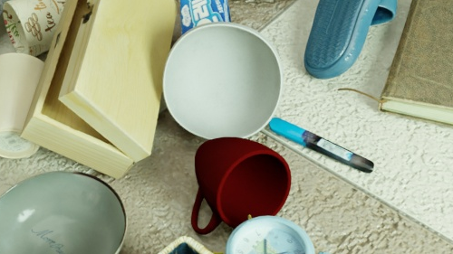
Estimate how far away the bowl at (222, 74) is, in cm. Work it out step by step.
Opposite edges: (162, 81), (282, 81)
Real size across the line of sight ≈ 13.4 cm
Apparent size = 282 - 162 = 120 px
Focal length ≈ 830 px
Depth = focal length · real size / apparent size = 830 · 13.4 / 120 = 92.7 cm
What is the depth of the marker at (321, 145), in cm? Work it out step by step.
Opposite edges: (268, 121), (373, 169)
Real size across the line of sight ≈ 12.5 cm
Apparent size = √((373 - 268)² + (169 - 121)²) = 115 px
Depth = focal length · real size / apparent size = 830 · 12.5 / 115 = 90.2 cm
